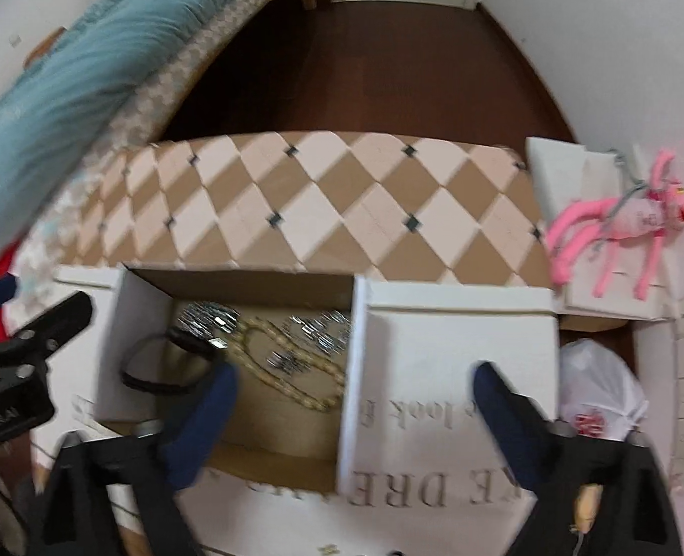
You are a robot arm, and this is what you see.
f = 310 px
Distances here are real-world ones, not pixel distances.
- How far would I have to move to get from point (569, 137) to point (600, 333) in a straight line? Round it.
- 0.68 meters
- What is the depth value of point (395, 105)? Round it.
- 0.93 meters
- I'd like the distance from the camera to point (395, 450). Round it.
- 0.19 meters
- Please tell me the depth of point (197, 196) as seen from the camera. Round it.
- 0.29 meters
